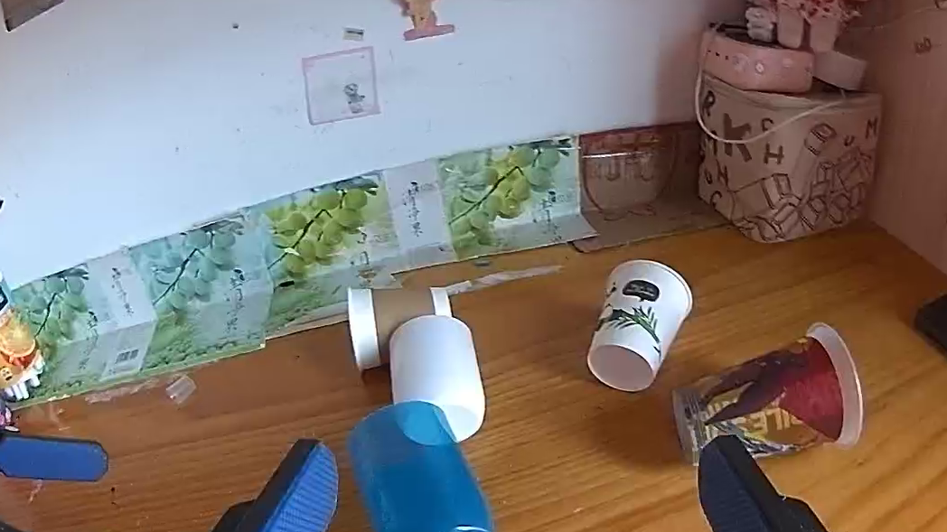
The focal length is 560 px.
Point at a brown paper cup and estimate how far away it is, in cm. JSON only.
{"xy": [390, 326], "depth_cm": 43.5}
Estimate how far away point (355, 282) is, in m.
0.582
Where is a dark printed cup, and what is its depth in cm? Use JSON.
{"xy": [770, 403], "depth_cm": 31.6}
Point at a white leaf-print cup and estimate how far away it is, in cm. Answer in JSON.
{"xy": [639, 326], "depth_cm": 40.1}
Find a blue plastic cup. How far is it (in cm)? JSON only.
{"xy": [422, 484], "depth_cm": 30.5}
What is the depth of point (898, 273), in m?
0.510
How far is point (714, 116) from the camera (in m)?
0.573
